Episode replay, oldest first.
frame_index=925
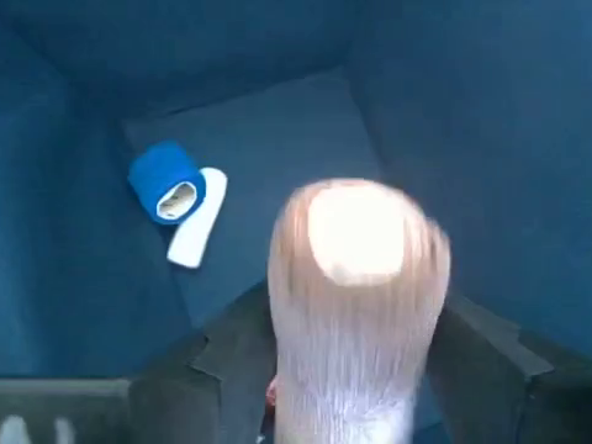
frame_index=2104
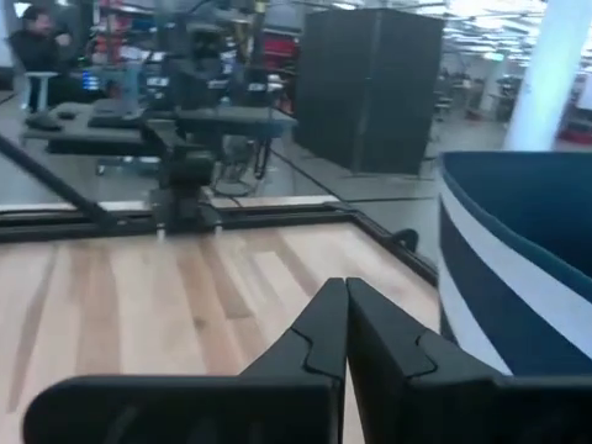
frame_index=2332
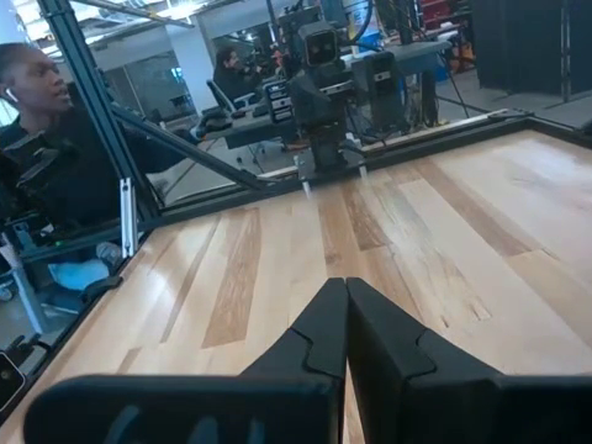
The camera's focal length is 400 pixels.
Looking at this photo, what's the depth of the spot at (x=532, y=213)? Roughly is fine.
18 inches
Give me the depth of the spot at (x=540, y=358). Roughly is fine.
11 inches
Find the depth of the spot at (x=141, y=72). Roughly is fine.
152 inches
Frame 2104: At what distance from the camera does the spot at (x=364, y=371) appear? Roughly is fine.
3 inches
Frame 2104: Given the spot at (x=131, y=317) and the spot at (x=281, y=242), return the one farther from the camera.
the spot at (x=281, y=242)
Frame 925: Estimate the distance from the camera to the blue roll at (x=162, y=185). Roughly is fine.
11 inches
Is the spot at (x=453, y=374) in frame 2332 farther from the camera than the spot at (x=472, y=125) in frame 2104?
no
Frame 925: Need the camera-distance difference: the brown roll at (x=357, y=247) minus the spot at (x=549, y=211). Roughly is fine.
-5 inches
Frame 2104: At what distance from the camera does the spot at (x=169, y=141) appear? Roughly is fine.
28 inches
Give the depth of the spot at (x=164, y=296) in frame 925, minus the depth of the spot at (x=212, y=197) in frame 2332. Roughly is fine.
-21 inches
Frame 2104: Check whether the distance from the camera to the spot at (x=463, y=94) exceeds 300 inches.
no
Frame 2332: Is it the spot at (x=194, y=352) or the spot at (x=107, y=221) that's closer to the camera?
the spot at (x=194, y=352)
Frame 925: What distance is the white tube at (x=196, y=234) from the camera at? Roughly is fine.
12 inches
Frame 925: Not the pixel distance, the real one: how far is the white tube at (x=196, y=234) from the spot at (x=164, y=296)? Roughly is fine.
2 inches
